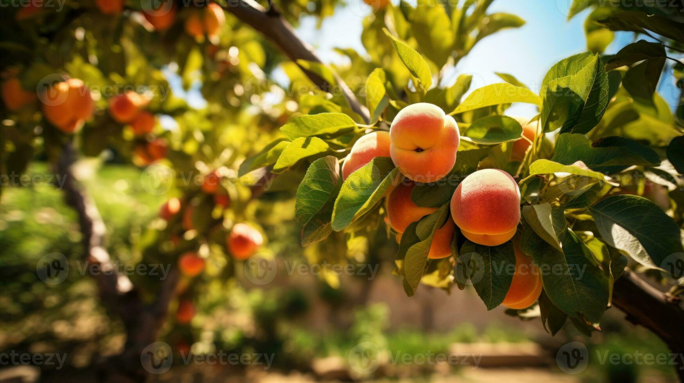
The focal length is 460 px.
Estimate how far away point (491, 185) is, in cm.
38.4
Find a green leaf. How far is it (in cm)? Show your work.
Pixel: (603, 153)
Edge pixels: (555, 148), (659, 159)
Apparent size = sqrt((659 - 555)^2 + (159 - 148)^2) = 105 px
Real size: about 9.0 cm
Depth = focal length * real size / apparent size = 460 * 9.0 / 105 = 39.4 cm
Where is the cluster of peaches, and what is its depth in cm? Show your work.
Pixel: (469, 201)
Edge pixels: (377, 131), (541, 283)
Apparent size = sqrt((541 - 377)^2 + (283 - 131)^2) = 224 px
Real size: about 19.9 cm
Depth = focal length * real size / apparent size = 460 * 19.9 / 224 = 40.9 cm
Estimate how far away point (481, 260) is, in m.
0.397
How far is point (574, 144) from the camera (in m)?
0.392
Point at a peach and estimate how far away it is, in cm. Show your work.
Pixel: (424, 142)
Edge pixels: (419, 102), (429, 182)
Apparent size = sqrt((429 - 419)^2 + (182 - 102)^2) = 81 px
Real size: about 7.1 cm
Depth = focal length * real size / apparent size = 460 * 7.1 / 81 = 40.3 cm
